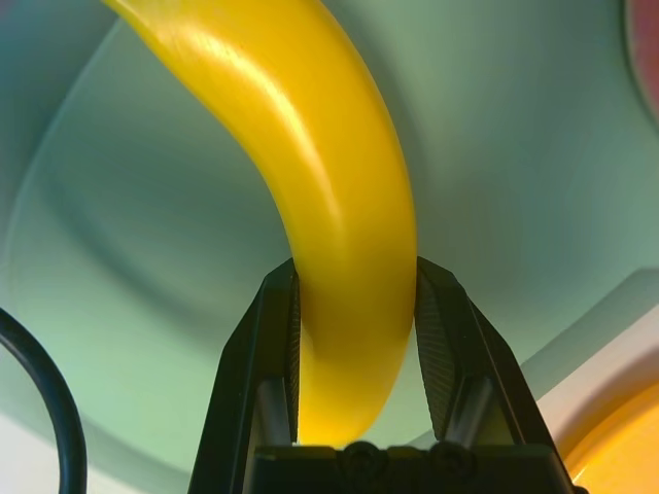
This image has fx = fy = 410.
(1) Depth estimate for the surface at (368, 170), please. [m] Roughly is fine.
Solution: 0.10 meters
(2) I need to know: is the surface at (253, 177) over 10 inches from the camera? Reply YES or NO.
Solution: NO
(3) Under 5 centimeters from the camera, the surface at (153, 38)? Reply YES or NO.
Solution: NO
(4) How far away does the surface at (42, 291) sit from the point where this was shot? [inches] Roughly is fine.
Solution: 6 inches
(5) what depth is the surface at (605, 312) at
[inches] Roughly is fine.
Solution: 6 inches
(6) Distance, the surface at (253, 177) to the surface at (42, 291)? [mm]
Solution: 85 millimeters
